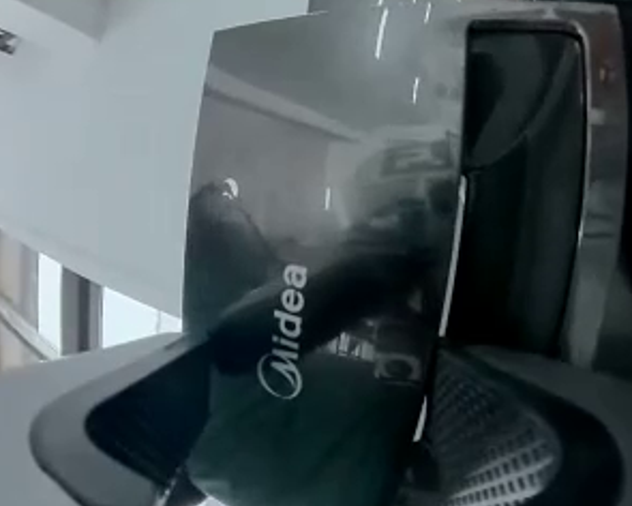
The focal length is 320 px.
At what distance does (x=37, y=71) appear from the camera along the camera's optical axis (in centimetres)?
145.0

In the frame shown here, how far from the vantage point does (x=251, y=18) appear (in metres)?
0.956

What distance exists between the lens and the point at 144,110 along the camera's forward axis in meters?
1.149

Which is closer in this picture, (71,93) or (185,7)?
(185,7)

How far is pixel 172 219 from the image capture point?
1.146 meters

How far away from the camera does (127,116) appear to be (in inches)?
46.71

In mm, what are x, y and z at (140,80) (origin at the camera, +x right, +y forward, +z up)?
(-765, 1149, 707)

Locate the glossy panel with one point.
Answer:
(322,329)

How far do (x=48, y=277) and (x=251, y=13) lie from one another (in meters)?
2.094

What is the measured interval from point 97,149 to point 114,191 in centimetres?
25.2

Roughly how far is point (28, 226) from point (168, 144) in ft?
3.971

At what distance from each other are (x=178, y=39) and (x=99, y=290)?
4.931ft

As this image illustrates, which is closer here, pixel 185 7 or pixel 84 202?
pixel 185 7

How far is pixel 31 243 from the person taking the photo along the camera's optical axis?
5.028 ft

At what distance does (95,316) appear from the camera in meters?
1.786

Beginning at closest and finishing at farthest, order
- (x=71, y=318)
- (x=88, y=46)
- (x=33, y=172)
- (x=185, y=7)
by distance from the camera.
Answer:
1. (x=185, y=7)
2. (x=88, y=46)
3. (x=33, y=172)
4. (x=71, y=318)

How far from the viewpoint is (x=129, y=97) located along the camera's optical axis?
3.857ft

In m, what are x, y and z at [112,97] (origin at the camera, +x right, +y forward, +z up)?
(-0.940, 1.212, 0.667)
